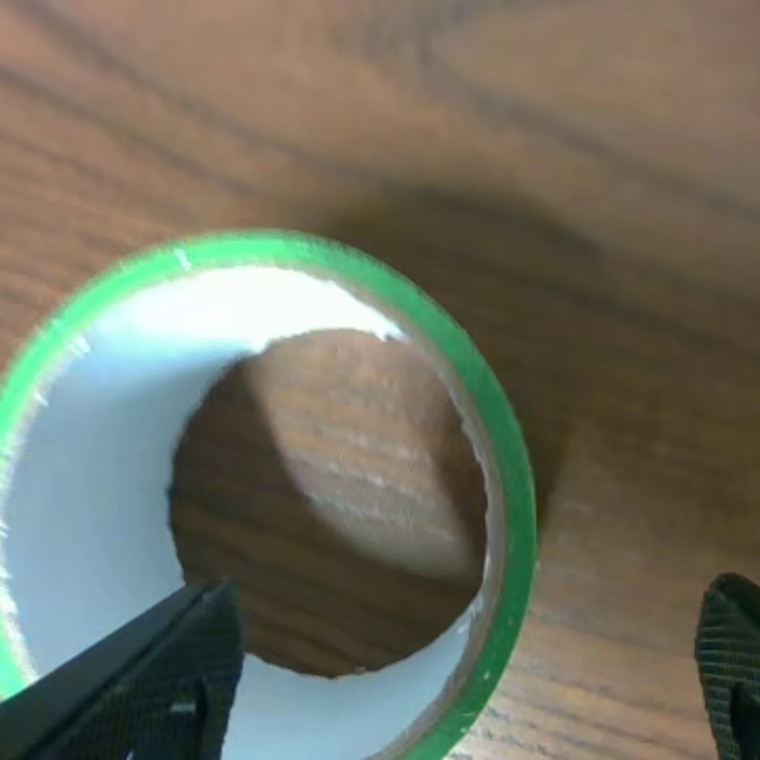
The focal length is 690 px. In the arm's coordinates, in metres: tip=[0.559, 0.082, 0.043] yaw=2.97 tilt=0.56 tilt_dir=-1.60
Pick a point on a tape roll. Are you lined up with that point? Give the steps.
Tape roll: at (66, 537)
Going straight down, the gripper lands at: (467, 623)
Error right in the picture ≈ -0.073 m
Error up in the picture ≈ 0.009 m
Picture right, in the arm's axes = (cos(yaw), sin(yaw)) = (cos(2.97), sin(2.97)) = (-0.985, 0.171)
Picture up, in the arm's axes = (-sin(yaw), cos(yaw)) = (-0.171, -0.985)
Move = error right × picture right + error up × picture up = -0.073 × (-0.985, 0.171) + 0.009 × (-0.171, -0.985) = (0.070, -0.021) m
New position = tip + move = (0.559, 0.082) + (0.070, -0.021) = (0.629, 0.061) m
Distance to move = √(0.070² + (-0.021)²) = 0.073 m
Lined up (within 0.02 m)? 0.073 ≥ 0.02, so no
